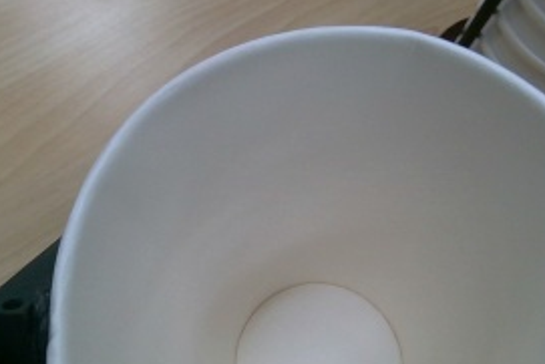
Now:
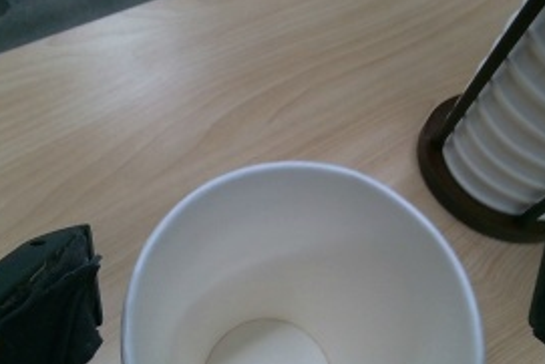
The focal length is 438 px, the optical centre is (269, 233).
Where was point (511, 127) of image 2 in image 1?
[541, 40]
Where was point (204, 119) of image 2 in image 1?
[174, 58]
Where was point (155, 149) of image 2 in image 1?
[119, 95]
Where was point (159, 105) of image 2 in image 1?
[121, 44]
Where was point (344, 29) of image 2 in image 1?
out of view
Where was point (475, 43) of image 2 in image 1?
out of view
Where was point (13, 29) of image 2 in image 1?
out of view
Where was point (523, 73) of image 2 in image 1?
out of view
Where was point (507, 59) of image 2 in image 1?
out of view
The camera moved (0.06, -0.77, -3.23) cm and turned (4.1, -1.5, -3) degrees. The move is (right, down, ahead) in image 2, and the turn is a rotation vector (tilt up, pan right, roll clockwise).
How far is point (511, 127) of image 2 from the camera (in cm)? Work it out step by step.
Same point in image 1: (541, 40)
Lens distortion: small
With the camera's turn undone = (541, 40) rotated by (-4.1, 1.5, 3) degrees = (558, 88)
Disparity in x = 558 - 511 = 47 px
Pixels from centre = 558 - 269 = 289 px
Depth = (focal length · move right - pixels from centre · move ahead) / disparity = (438 · 0.06 - 289 · (-3.23)) / 47 = (26.28 - (-933.47)) / 47 = 959.75 / 47 = 20.4 cm
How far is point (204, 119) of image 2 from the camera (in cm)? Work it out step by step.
Same point in image 1: (174, 58)
Lens distortion: small
With the camera's turn undone = (174, 58) rotated by (-4.1, 1.5, 3) degrees = (196, 90)
Disparity in y = 90 - 119 = -29 px
Pixels from centre = 90 - 233 = -143 px
Depth = (focal length · move down - pixels from centre · move ahead) / disparity = (438 · (-0.77) - (-143) · (-3.23)) / (-29) = (-337.26 - 461.89) / (-29) = -799.15 / (-29) = 27.6 cm
